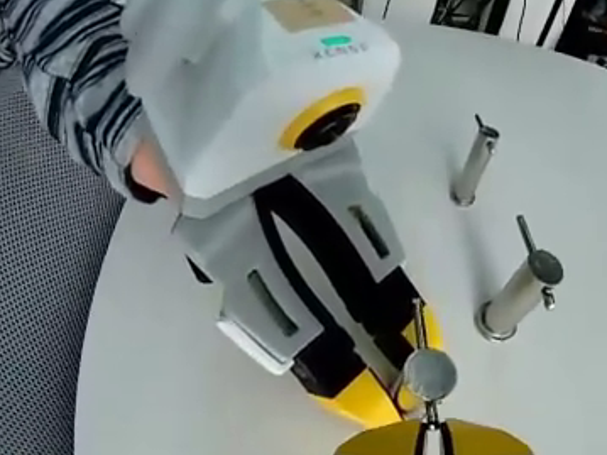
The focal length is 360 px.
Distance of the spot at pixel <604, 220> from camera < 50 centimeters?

yes

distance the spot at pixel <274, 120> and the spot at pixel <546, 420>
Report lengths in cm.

around 19.6 centimeters

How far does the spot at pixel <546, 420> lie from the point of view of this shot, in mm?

around 140 millimeters

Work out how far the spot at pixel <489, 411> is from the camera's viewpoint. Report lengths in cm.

around 15.0 centimeters

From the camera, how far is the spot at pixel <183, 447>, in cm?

around 15.6 centimeters

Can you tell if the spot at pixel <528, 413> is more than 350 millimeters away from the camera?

no

